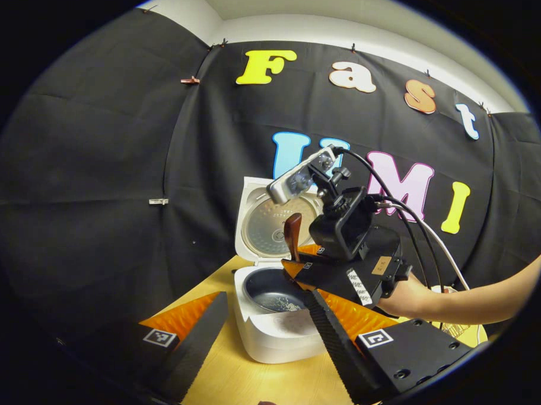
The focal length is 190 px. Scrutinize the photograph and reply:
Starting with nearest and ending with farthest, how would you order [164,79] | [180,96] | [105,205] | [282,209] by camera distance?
[282,209] < [105,205] < [164,79] < [180,96]

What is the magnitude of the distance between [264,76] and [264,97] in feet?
0.51

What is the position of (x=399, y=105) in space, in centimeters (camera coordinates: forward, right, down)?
(64.4, 62.5, -53.9)

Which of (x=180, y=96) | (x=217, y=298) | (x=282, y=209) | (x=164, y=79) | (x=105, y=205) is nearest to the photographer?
(x=217, y=298)

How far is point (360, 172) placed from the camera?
0.73 meters

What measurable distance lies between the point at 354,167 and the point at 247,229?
0.55m

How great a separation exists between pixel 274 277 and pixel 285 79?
938 millimetres

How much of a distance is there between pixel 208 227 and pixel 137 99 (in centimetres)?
78.0

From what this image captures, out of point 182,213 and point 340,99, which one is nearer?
point 340,99

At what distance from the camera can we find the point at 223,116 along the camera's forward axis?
0.80m

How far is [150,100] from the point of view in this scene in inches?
24.47

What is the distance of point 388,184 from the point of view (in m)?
0.71

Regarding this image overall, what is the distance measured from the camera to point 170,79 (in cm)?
65.9

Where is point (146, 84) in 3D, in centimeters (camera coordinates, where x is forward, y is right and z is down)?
(55.7, -55.4, -61.3)

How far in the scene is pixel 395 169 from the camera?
69.5 cm

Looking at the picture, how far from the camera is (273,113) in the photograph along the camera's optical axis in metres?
0.76

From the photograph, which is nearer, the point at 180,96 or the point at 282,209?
the point at 282,209

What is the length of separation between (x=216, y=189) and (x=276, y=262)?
0.50 m

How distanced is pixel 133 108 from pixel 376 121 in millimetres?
1072

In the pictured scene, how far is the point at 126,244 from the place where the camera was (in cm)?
65.9

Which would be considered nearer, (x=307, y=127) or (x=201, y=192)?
(x=307, y=127)

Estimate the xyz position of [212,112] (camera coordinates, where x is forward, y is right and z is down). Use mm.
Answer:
(800, -283, -505)

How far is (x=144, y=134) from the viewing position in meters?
0.66
